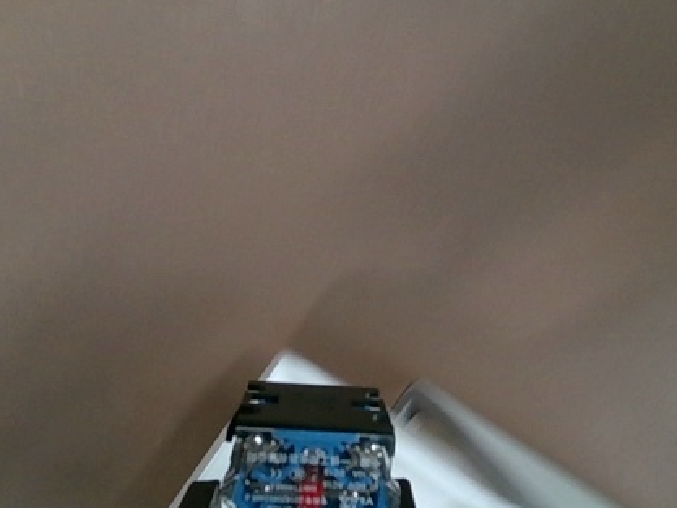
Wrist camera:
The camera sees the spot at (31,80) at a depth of 0.31 meters.
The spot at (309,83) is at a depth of 0.34 meters.
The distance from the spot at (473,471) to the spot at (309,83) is 0.23 meters.
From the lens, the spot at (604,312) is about 0.42 meters away.
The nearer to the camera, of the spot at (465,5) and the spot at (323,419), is the spot at (323,419).
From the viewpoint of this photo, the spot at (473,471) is 0.35 meters away.
